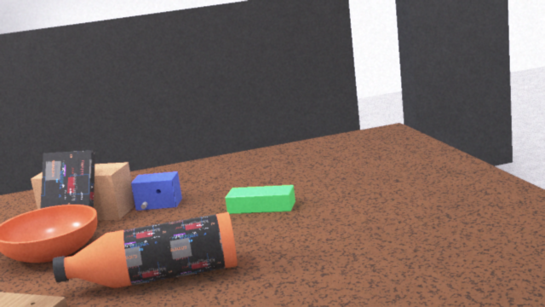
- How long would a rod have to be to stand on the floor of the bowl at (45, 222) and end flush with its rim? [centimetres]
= 4.0
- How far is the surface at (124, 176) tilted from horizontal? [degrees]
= 90
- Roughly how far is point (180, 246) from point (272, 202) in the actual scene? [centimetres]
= 23.7
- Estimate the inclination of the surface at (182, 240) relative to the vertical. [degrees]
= 38
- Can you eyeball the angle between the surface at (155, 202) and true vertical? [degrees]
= 0
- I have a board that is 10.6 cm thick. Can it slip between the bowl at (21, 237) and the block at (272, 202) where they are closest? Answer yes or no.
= yes
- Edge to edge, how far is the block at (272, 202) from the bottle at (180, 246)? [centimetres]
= 14.4
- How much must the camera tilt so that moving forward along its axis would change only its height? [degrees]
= 74
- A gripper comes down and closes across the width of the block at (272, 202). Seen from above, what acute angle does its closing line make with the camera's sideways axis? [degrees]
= 77
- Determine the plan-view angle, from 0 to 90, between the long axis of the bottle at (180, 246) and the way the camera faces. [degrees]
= 82
